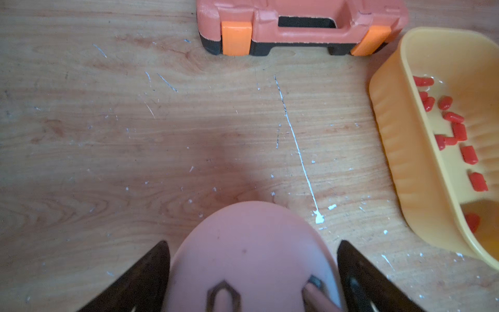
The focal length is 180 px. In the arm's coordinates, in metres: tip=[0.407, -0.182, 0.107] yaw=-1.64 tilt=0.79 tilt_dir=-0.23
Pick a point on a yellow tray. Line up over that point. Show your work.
Yellow tray: pixel (453, 55)
Spot straight below the gripper: (252, 249)
Error right in the image ≈ 0.287 m
Error up in the image ≈ 0.209 m
Image right, in the arm's axes = (cos(yaw), sin(yaw)) = (cos(-1.64), sin(-1.64)) = (-0.069, -0.998)
Image up, in the arm's axes = (-sin(yaw), cos(yaw)) = (0.998, -0.069)
Move = error right · image right + error up · image up = 0.287 · (-0.069, -0.998) + 0.209 · (0.998, -0.069) = (0.189, -0.301) m
Target = tip + move = (0.407, -0.182) + (0.189, -0.301) = (0.596, -0.483) m
Length of the move = √(0.189² + (-0.301)²) = 0.355 m
Lined up to begin with (within 0.02 m)? 0.355 ≥ 0.02, so no
